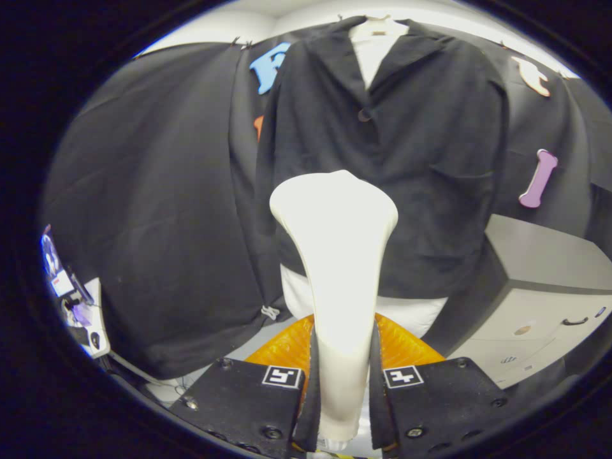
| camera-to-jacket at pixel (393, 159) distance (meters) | 0.247 |
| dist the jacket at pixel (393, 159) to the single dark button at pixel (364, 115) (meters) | 0.084 |
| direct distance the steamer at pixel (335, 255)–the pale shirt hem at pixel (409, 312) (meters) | 0.286 |
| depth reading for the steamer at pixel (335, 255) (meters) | 0.124 |
